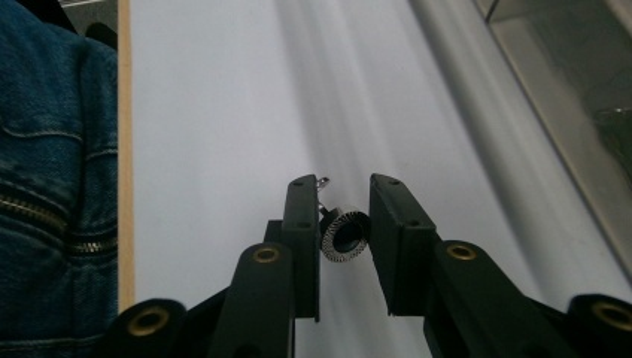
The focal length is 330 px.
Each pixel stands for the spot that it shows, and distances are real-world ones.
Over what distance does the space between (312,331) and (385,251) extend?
0.06 metres

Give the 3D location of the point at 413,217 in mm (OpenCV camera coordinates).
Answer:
(24, 9, 79)

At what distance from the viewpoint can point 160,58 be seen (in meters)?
0.17

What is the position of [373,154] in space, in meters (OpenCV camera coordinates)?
(0.026, -0.011, 0.147)

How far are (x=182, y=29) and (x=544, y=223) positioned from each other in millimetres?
200

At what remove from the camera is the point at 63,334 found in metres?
0.15

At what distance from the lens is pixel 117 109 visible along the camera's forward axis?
0.689ft

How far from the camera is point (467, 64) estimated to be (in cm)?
16.4

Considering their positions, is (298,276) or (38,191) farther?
(38,191)

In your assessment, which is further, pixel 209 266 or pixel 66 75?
pixel 66 75

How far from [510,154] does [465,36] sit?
0.07m

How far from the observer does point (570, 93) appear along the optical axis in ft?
0.51

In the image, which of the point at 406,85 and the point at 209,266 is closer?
the point at 209,266

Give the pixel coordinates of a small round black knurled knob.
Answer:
(345,237)

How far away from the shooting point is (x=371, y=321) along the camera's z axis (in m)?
0.12

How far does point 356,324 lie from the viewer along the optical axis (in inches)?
4.82

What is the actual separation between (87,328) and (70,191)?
2.76 inches

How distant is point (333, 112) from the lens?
15.5 centimetres
